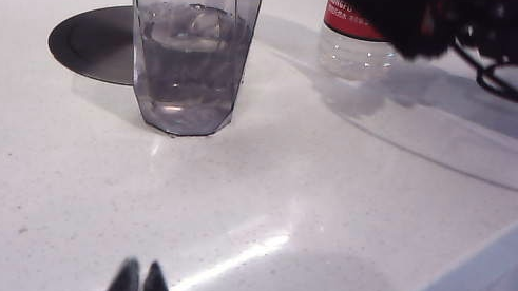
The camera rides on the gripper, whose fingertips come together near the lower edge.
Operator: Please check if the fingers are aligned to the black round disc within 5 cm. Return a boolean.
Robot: false
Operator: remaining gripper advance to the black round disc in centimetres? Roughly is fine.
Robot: About 32 cm, forward only.
